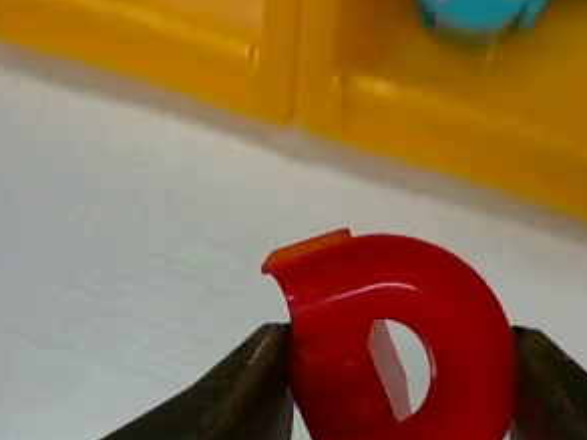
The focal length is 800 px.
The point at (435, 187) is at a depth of 28 centimeters.
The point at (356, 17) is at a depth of 23 centimeters.
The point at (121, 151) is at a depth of 30 centimeters.
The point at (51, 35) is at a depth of 27 centimeters.
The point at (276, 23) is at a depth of 23 centimeters.
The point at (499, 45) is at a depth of 27 centimeters.
